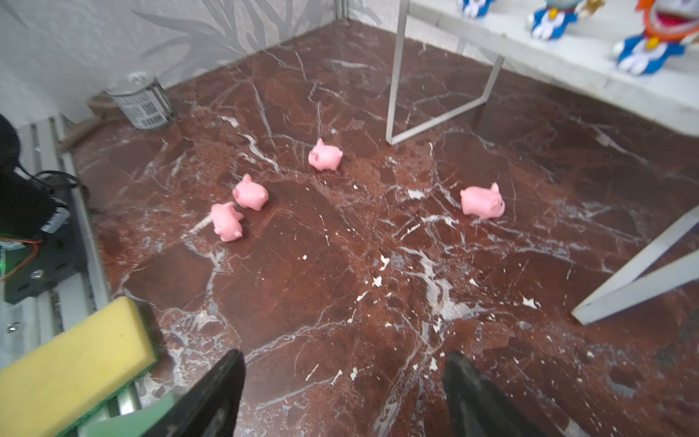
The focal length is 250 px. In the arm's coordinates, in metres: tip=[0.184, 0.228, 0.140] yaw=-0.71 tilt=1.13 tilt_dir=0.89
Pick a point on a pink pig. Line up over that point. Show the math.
Pink pig: pixel (481, 201)
Going straight down, the gripper lands at: (350, 395)
Gap right in the picture ≈ 0.154 m
Gap up in the picture ≈ 0.166 m
Picture right, in the arm's axes = (cos(yaw), sin(yaw)) = (cos(-0.71), sin(-0.71)) = (0.758, -0.652)
Picture up, in the arm's axes = (-sin(yaw), cos(yaw)) = (0.652, 0.758)
Move = gap right * picture right + gap up * picture up = 0.154 * (0.758, -0.652) + 0.166 * (0.652, 0.758) = (0.225, 0.025) m
Target = tip + move = (0.184, 0.228) + (0.225, 0.025) = (0.409, 0.253) m
Length of the move = sqrt(0.225^2 + 0.025^2) = 0.226 m
Lined up before the move (within 0.02 m)? 0.226 >= 0.02, so no
